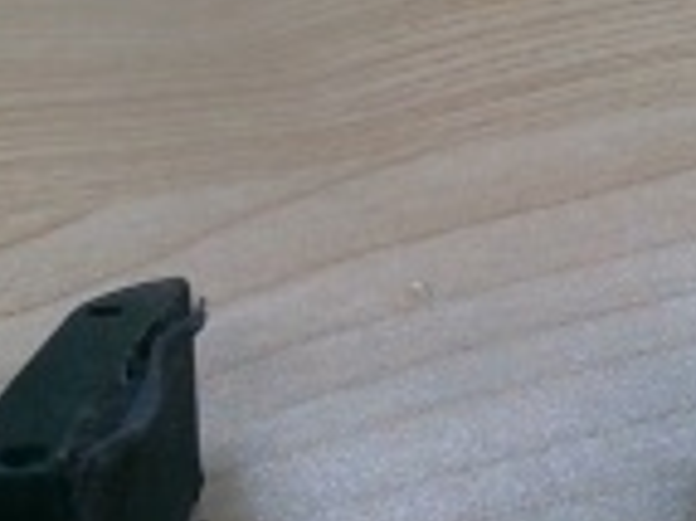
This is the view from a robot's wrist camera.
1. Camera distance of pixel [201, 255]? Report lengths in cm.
~12.6 centimetres
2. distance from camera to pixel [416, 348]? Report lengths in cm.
~11.7 centimetres
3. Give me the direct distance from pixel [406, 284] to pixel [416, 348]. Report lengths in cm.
~0.9 centimetres
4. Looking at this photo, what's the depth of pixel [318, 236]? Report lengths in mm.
~127 millimetres
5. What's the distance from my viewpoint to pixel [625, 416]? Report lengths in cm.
~11.2 centimetres
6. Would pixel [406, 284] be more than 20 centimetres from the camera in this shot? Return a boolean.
false
